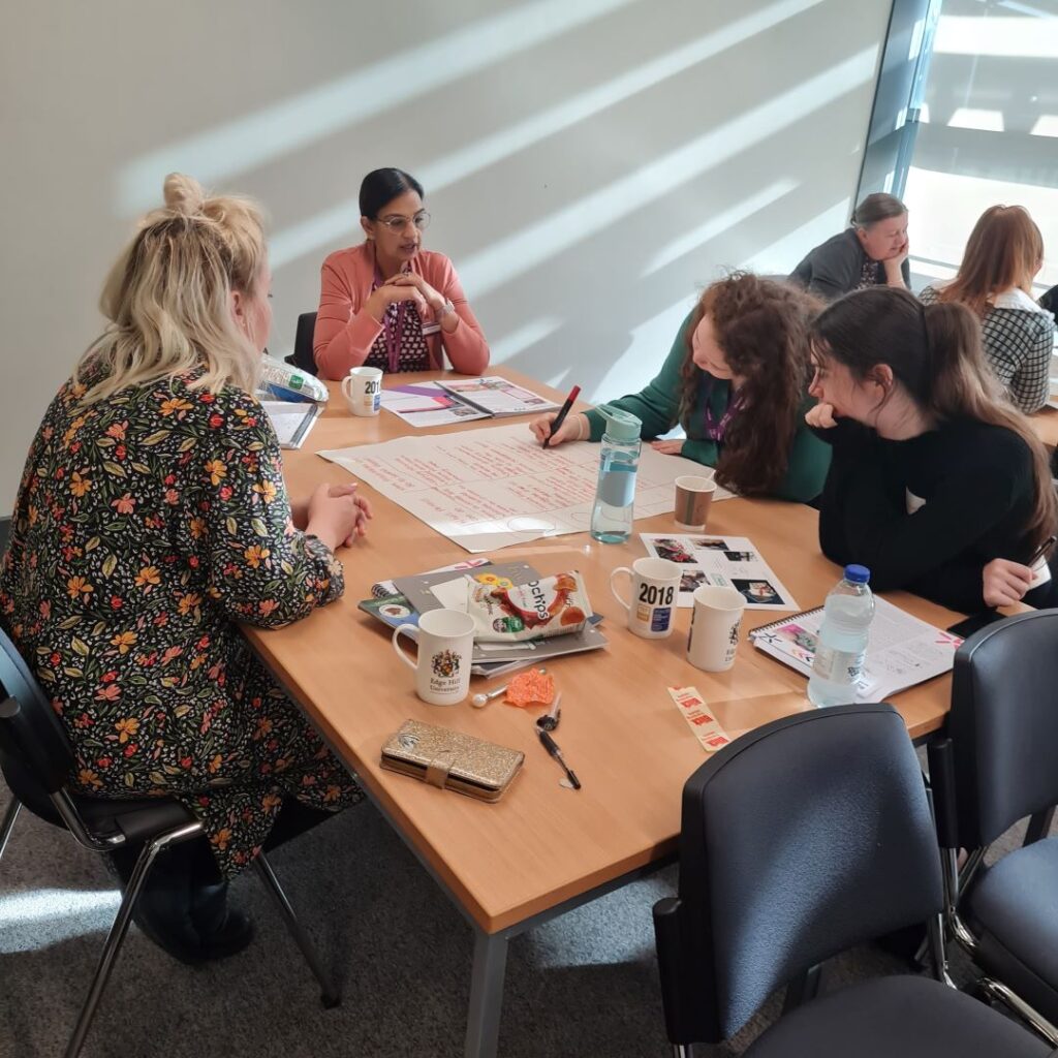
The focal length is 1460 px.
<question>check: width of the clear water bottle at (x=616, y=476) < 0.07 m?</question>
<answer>Yes</answer>
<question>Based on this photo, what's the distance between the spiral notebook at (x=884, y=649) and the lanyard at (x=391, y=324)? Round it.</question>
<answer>Approximately 1.5 m</answer>
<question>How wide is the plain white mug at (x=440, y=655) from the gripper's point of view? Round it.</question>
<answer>Approximately 0.1 m</answer>
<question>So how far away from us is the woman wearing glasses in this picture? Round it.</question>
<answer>Approximately 2.9 m</answer>
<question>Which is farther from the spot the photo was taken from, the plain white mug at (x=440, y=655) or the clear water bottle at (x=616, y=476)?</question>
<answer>The clear water bottle</answer>
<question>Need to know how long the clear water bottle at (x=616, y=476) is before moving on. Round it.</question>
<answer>Approximately 0.2 m</answer>
